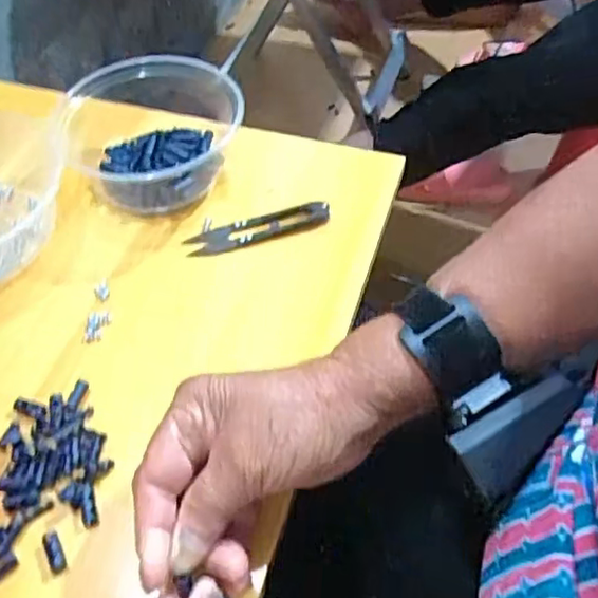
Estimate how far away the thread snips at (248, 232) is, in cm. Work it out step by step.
Opposite edges: (185, 245), (330, 208)
Real size ~ 10.5 cm
Size in pixels = sqrt((330 - 185)**2 + (245 - 208)**2) = 150 px
Focal length ~ 670 px
Depth = focal length * real size / size in pixels = 670 * 10.5 / 150 = 46.9 cm
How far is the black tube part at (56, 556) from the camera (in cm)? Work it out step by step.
Opposite edges: (48, 531), (60, 574)
Real size ~ 2.2 cm
Size in pixels = sqrt((60 - 48)**2 + (574 - 531)**2) = 45 px
Depth = focal length * real size / size in pixels = 670 * 2.2 / 45 = 32.8 cm
